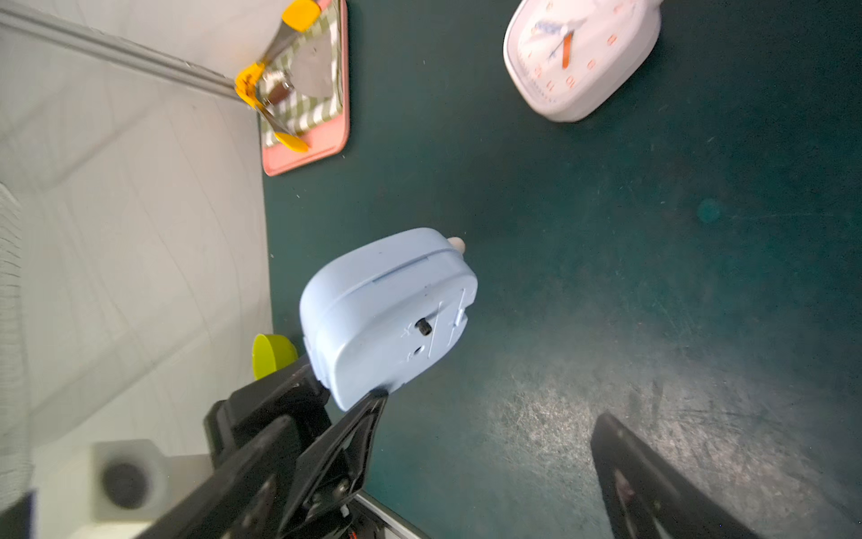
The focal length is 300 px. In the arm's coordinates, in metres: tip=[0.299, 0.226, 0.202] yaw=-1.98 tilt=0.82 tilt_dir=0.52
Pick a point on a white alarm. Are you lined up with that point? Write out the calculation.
White alarm: pixel (576, 46)
Where the gripper would land if lowered vertically: (599, 331)
Offset right in the picture ≈ -0.007 m
Offset up in the picture ≈ 0.195 m
Picture right, in the arm's axes = (cos(yaw), sin(yaw)) = (cos(-1.98), sin(-1.98)) = (-0.398, -0.917)
Picture up, in the arm's axes = (-sin(yaw), cos(yaw)) = (0.917, -0.398)
Move = offset right · picture right + offset up · picture up = -0.007 · (-0.398, -0.917) + 0.195 · (0.917, -0.398) = (0.182, -0.071) m
Goal = tip + move = (0.299, 0.226) + (0.182, -0.071) = (0.481, 0.155) m
Length of the move = √(0.182² + (-0.071)²) = 0.195 m
Lined up (within 0.02 m)? 0.195 ≥ 0.02, so no
